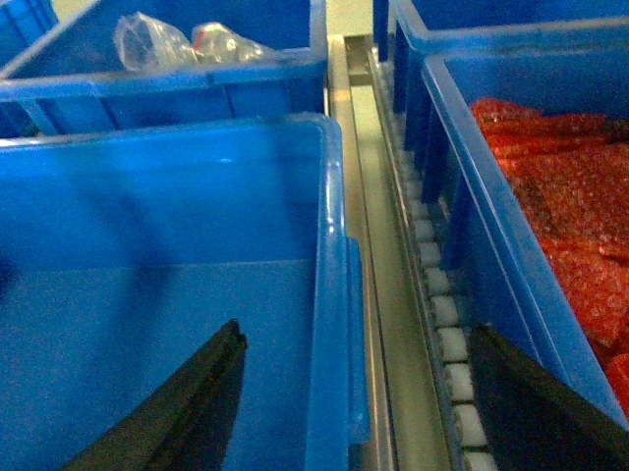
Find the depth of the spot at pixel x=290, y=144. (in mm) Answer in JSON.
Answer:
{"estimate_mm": 302}
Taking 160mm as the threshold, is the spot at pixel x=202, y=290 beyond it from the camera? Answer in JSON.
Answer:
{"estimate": true}
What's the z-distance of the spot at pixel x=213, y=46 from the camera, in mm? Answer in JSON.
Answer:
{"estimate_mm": 677}
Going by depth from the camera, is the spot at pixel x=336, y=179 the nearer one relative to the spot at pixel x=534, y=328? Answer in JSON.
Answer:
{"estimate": false}
